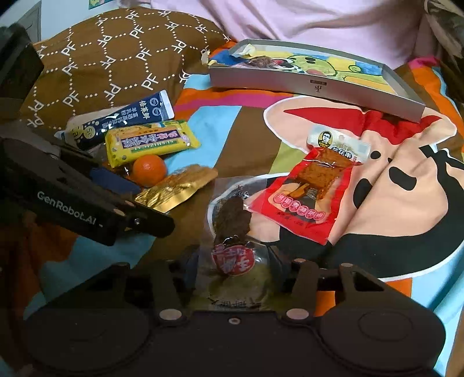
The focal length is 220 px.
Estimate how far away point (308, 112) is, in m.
0.262
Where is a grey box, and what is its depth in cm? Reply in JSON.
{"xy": [405, 103], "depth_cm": 22.1}
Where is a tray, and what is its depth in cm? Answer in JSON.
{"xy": [392, 96], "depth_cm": 22.3}
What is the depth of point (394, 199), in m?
0.159
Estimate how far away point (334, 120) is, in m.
0.256
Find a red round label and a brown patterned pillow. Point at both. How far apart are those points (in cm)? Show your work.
Red round label: pixel (234, 261), depth ≈ 13.0 cm
Brown patterned pillow: pixel (119, 56), depth ≈ 30.5 cm
Offset across the image ≈ 38.2 cm
Depth offset = 30.5 − 13.0 = 17.5 cm
Straight-line distance = √(offset across the image² + depth offset²) = √(38.2² + 17.5²) = 42.0 cm
